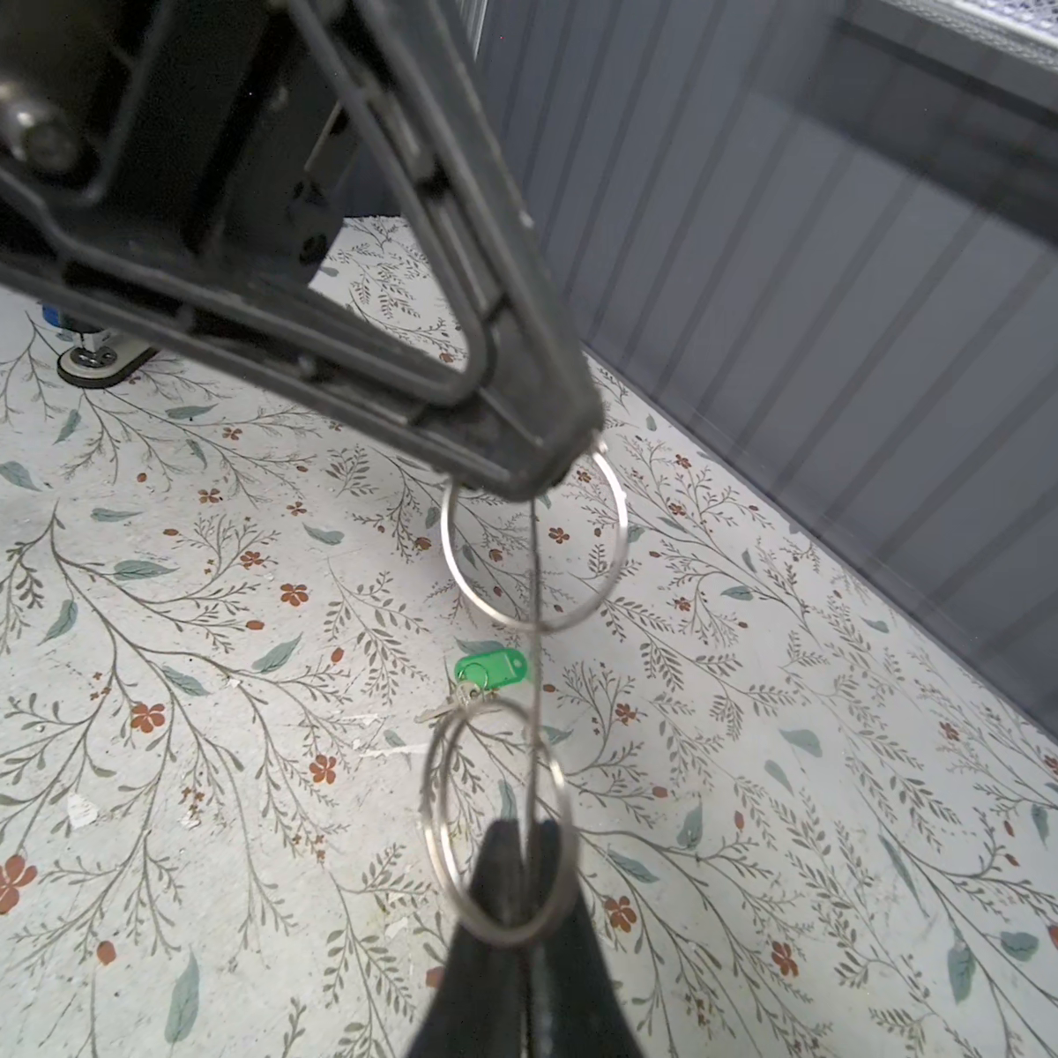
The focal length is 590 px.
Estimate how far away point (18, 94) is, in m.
0.065
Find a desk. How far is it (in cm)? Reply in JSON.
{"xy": [77, 642], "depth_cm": 30.5}
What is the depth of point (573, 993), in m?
0.062
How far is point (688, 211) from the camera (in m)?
0.612
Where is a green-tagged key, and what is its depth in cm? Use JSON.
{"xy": [486, 668], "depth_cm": 36.4}
